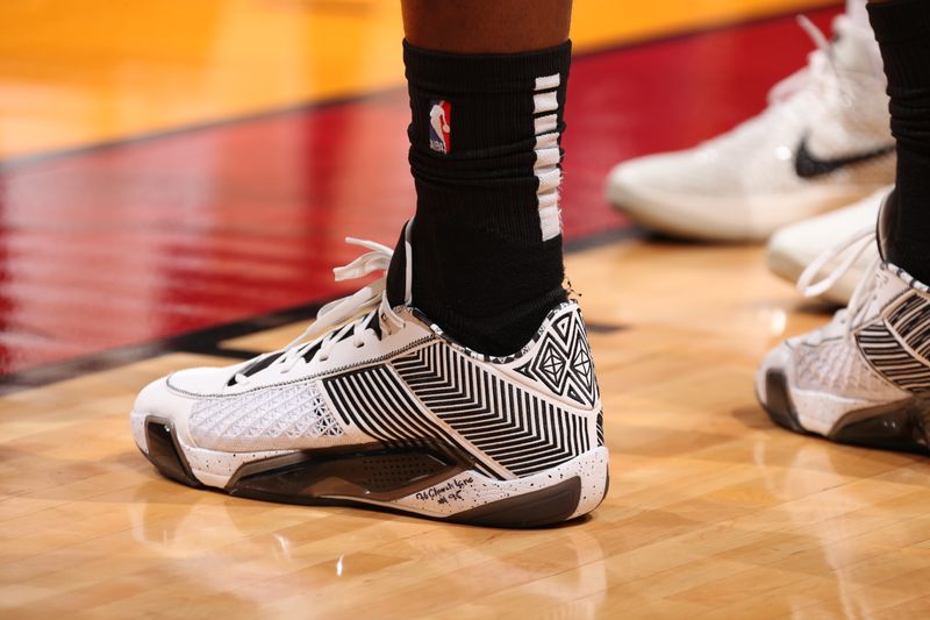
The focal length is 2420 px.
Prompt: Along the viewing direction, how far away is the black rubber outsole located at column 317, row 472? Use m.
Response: 1.61 metres

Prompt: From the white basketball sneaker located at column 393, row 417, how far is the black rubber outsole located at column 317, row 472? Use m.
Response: 0.07 metres

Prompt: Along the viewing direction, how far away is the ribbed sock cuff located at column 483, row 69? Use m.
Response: 1.52 metres

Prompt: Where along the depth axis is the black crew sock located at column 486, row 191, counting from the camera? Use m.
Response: 1.54 metres

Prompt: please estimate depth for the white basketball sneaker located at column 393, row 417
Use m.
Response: 1.58 metres

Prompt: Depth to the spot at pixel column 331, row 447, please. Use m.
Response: 1.61 metres

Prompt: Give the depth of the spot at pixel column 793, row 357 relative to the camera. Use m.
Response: 1.78 metres

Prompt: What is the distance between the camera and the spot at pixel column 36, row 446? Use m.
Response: 1.72 metres

